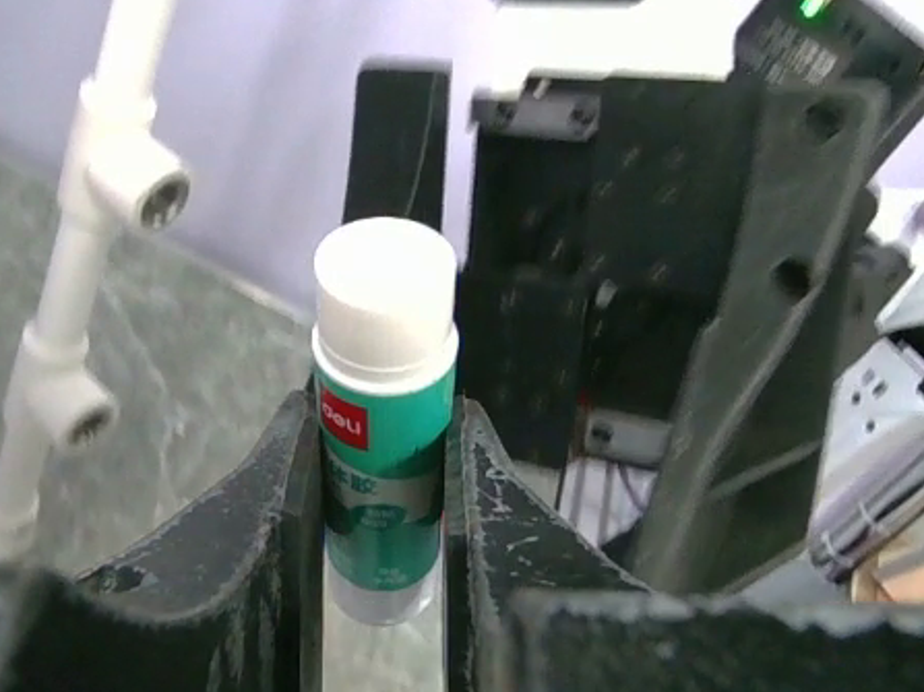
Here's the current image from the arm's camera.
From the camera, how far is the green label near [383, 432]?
around 116 mm
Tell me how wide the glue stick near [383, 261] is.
around 17 mm
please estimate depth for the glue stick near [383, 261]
around 109 mm
